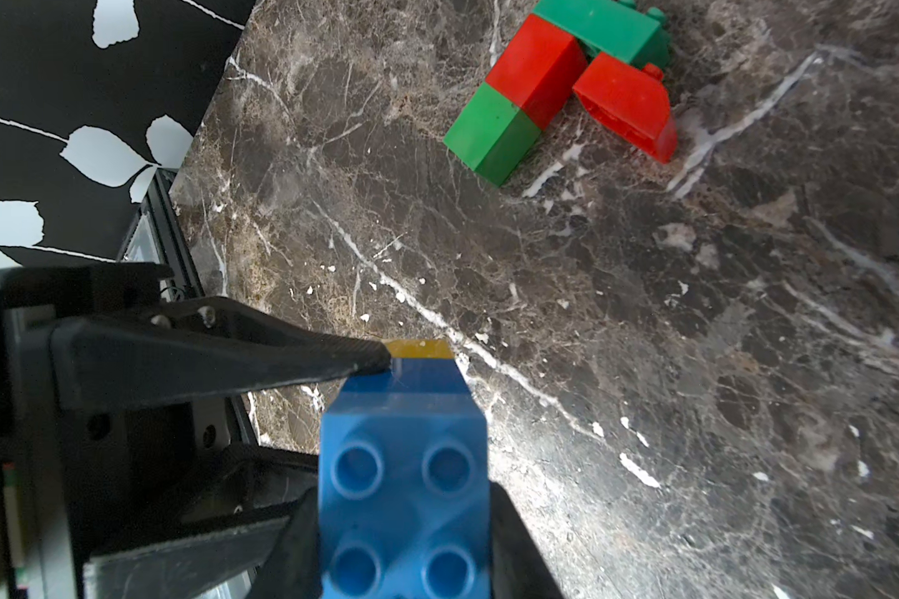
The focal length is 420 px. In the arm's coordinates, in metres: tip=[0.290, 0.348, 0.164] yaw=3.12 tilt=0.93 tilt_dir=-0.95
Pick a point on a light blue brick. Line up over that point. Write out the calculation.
Light blue brick: at (403, 529)
Where the gripper would land: (399, 505)
Error right in the image ~ 0.012 m
Error up in the image ~ 0.001 m
Image right, in the arm's axes = (cos(yaw), sin(yaw)) = (cos(3.12), sin(3.12)) = (-1.000, 0.022)
Image up, in the arm's axes = (-sin(yaw), cos(yaw)) = (-0.022, -1.000)
Move = error right * image right + error up * image up = 0.012 * (-1.000, 0.022) + 0.001 * (-0.022, -1.000) = (-0.012, -0.001) m
Goal = tip + move = (0.290, 0.348) + (-0.012, -0.001) = (0.278, 0.347) m
Distance to move = sqrt((-0.012)**2 + (-0.001)**2) = 0.012 m
Lined up to begin with (within 0.02 m)? 0.012 < 0.02, so yes
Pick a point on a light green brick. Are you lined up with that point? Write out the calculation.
Light green brick: at (494, 131)
Where the gripper would land: (399, 505)
Error right in the image ~ -0.025 m (measured parallel to the ground, though from here the point appears right of the landing spot)
Error up in the image ~ 0.147 m
Image right, in the arm's axes = (cos(yaw), sin(yaw)) = (cos(3.12), sin(3.12)) = (-1.000, 0.022)
Image up, in the arm's axes = (-sin(yaw), cos(yaw)) = (-0.022, -1.000)
Move = error right * image right + error up * image up = -0.025 * (-1.000, 0.022) + 0.147 * (-0.022, -1.000) = (0.022, -0.148) m
Goal = tip + move = (0.290, 0.348) + (0.022, -0.148) = (0.312, 0.200) m
Distance to move = sqrt(0.022**2 + (-0.148)**2) = 0.150 m
Lined up (within 0.02 m)? 0.150 >= 0.02, so no
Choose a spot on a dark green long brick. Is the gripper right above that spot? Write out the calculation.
Dark green long brick: at (600, 20)
Where the gripper would land: (399, 505)
Error right in the image ~ 0.033 m
Error up in the image ~ 0.181 m
Image right, in the arm's axes = (cos(yaw), sin(yaw)) = (cos(3.12), sin(3.12)) = (-1.000, 0.022)
Image up, in the arm's axes = (-sin(yaw), cos(yaw)) = (-0.022, -1.000)
Move = error right * image right + error up * image up = 0.033 * (-1.000, 0.022) + 0.181 * (-0.022, -1.000) = (-0.037, -0.180) m
Goal = tip + move = (0.290, 0.348) + (-0.037, -0.180) = (0.253, 0.168) m
Distance to move = sqrt((-0.037)**2 + (-0.180)**2) = 0.184 m
Lined up (within 0.02 m)? 0.184 >= 0.02, so no
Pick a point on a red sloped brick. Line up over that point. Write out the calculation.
Red sloped brick: at (623, 102)
Where the gripper would land: (399, 505)
Error right in the image ~ 0.038 m
Error up in the image ~ 0.139 m
Image right, in the arm's axes = (cos(yaw), sin(yaw)) = (cos(3.12), sin(3.12)) = (-1.000, 0.022)
Image up, in the arm's axes = (-sin(yaw), cos(yaw)) = (-0.022, -1.000)
Move = error right * image right + error up * image up = 0.038 * (-1.000, 0.022) + 0.139 * (-0.022, -1.000) = (-0.041, -0.138) m
Goal = tip + move = (0.290, 0.348) + (-0.041, -0.138) = (0.249, 0.210) m
Distance to move = sqrt((-0.041)**2 + (-0.138)**2) = 0.144 m
Lined up to begin with (within 0.02 m)? 0.144 >= 0.02, so no
